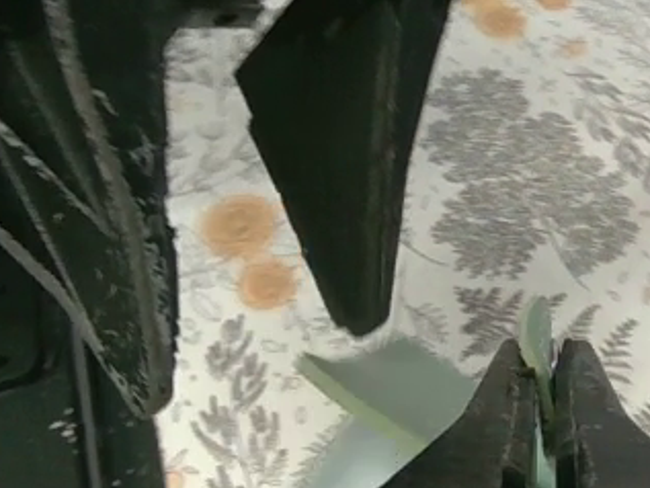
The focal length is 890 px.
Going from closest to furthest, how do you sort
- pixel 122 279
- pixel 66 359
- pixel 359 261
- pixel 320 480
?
1. pixel 122 279
2. pixel 359 261
3. pixel 320 480
4. pixel 66 359

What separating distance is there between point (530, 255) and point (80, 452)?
8.84 inches

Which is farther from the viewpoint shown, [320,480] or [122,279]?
[320,480]

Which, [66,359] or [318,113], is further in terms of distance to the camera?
[66,359]

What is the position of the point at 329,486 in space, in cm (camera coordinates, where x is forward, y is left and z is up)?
(39.5, -0.3, -10.5)

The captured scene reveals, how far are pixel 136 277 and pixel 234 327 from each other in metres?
0.279

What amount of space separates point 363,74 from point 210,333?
0.278 m

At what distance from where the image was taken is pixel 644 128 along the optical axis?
18.69 inches

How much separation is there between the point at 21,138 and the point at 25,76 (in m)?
0.011

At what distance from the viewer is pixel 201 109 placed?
0.533m

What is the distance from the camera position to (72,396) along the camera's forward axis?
444mm

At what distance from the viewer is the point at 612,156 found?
1.530ft

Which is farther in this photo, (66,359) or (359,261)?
(66,359)

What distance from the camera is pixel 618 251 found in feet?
1.424

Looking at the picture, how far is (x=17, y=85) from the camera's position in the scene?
0.593 ft

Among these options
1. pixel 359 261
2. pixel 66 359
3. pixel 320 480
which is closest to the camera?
pixel 359 261

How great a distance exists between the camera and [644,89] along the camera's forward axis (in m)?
0.490

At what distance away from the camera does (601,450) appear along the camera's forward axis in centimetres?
9.1

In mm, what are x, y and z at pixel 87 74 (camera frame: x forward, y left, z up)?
(153, 36, 27)

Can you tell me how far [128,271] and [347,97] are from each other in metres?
0.057

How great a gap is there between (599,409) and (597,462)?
1.9 cm

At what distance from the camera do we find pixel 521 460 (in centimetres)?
9.3

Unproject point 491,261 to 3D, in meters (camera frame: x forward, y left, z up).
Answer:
(0.444, -0.084, -0.009)
